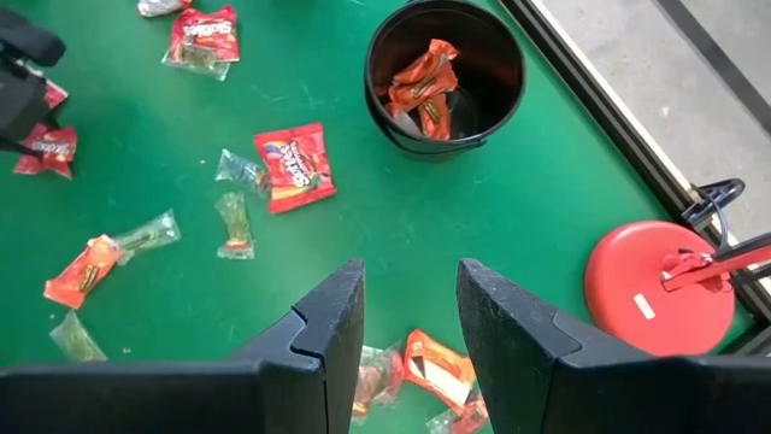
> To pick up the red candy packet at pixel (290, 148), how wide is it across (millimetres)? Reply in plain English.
66 mm wide.
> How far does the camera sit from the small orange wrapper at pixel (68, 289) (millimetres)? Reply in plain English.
The depth is 415 mm.
